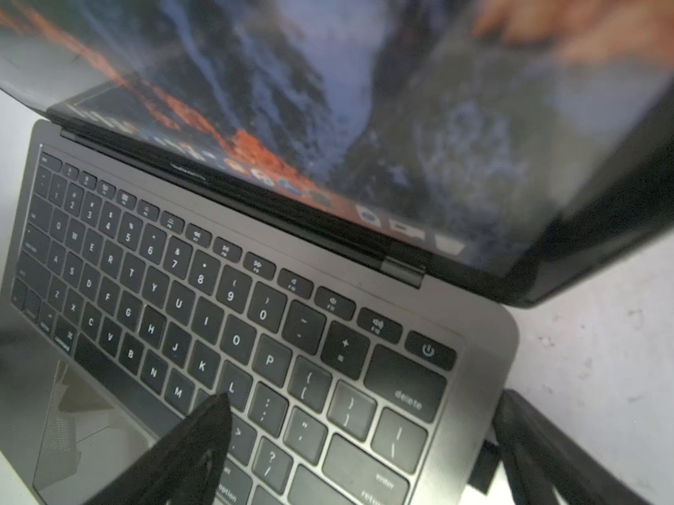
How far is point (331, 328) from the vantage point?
11.4cm

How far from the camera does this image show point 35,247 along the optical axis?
20.3cm

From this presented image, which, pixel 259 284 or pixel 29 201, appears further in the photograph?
pixel 29 201

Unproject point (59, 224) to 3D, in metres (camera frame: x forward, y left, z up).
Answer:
(0.192, 0.174, 0.016)

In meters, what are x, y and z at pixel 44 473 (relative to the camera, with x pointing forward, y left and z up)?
(0.201, 0.187, -0.133)

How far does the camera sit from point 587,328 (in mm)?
83

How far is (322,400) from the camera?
0.11 metres

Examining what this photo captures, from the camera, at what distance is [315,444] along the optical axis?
0.373ft

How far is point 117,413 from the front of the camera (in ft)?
0.56

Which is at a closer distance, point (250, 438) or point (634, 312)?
point (634, 312)

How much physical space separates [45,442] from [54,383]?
1.57 inches

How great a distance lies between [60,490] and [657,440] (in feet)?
0.99

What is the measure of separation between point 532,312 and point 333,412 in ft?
0.26

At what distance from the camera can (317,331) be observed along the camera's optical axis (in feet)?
0.38

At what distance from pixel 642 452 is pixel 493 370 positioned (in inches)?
1.72

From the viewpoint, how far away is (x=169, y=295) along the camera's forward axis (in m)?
0.15

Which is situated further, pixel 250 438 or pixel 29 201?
pixel 29 201
